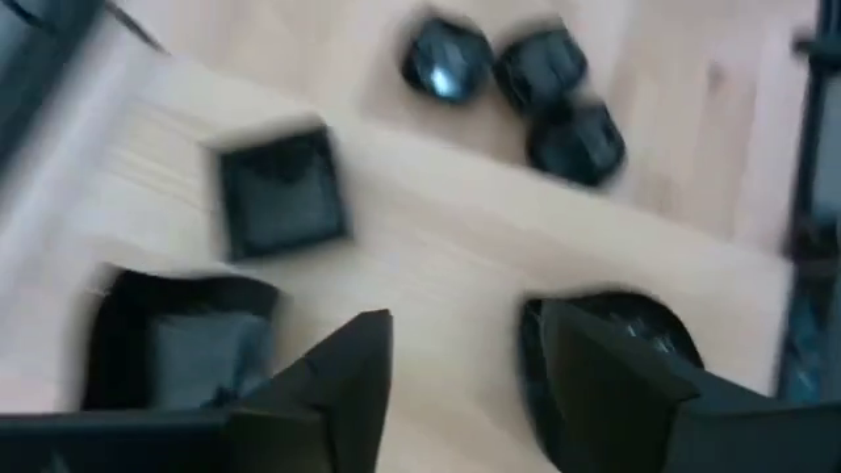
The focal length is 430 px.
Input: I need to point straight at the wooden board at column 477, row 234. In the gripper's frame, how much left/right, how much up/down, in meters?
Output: right: 0.020; down: 0.023
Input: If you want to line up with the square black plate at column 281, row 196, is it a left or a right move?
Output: left
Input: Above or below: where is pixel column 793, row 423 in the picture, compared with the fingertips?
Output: below
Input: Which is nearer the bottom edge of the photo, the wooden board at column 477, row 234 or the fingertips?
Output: the fingertips
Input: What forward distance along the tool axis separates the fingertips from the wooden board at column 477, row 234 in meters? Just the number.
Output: 0.130
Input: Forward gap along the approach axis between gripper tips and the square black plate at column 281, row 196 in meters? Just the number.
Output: 0.117
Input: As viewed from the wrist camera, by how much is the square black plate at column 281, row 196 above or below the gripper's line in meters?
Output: up: 0.002
